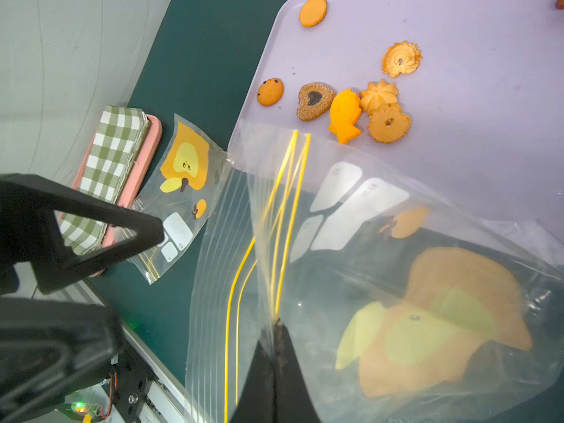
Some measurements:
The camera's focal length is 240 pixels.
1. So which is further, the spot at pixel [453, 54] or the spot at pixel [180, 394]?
The spot at pixel [180, 394] is deeper.
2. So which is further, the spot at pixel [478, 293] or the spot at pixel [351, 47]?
The spot at pixel [351, 47] is deeper.
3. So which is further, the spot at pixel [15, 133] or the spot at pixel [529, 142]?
The spot at pixel [15, 133] is deeper.
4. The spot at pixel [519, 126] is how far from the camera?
The spot at pixel [519, 126] sits about 22.5 cm away.
